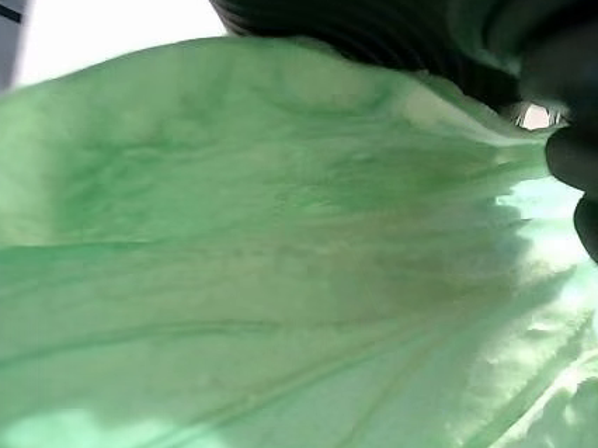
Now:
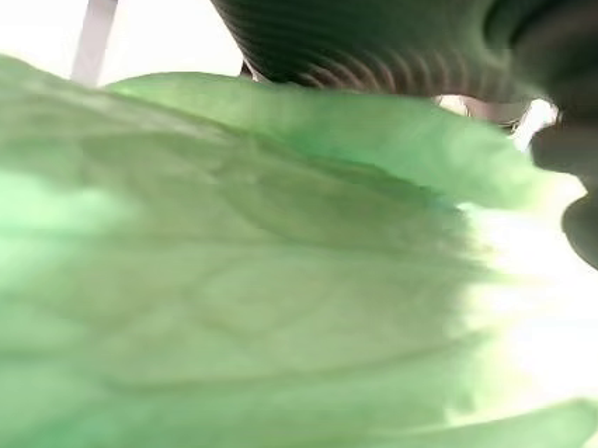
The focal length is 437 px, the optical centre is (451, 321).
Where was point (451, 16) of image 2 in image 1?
moved
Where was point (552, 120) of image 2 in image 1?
moved
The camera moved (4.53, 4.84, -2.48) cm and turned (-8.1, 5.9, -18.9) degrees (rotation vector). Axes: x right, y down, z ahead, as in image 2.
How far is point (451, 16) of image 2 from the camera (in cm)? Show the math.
Same point in image 1: it moved, so can't triangulate
Depth ≈ 6.3 cm
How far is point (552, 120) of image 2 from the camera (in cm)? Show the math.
Same point in image 1: it moved, so can't triangulate
Depth ≈ 6.6 cm
